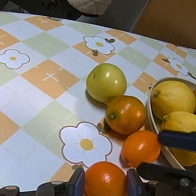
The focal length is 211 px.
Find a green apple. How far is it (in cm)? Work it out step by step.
Position in the image: (106, 83)
Endpoints: (87, 93), (123, 72)
Apparent size = sqrt((123 - 87)^2 + (93 - 72)^2) = 42 px
Physical size ≈ 4.8 cm
Distance = focal length * physical size / apparent size = 211 * 4.8 / 42 = 24.1 cm
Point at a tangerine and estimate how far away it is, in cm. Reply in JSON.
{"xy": [106, 188], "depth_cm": 15.4}
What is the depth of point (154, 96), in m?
0.244
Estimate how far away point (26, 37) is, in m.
0.281
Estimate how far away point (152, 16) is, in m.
0.568
